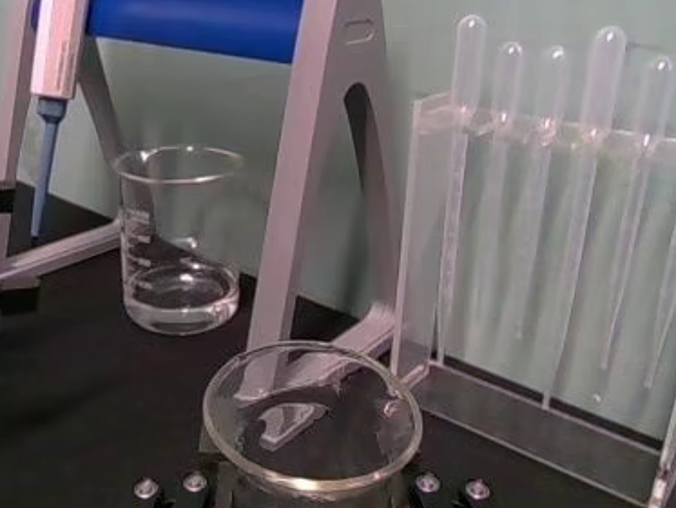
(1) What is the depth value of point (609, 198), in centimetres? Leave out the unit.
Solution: 39.7
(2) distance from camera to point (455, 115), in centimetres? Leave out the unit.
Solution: 38.0
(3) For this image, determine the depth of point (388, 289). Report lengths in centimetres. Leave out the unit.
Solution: 49.4
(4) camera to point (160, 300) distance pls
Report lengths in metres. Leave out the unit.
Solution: 0.491
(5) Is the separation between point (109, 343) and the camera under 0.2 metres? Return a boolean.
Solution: False
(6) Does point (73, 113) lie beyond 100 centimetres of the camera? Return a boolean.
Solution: False
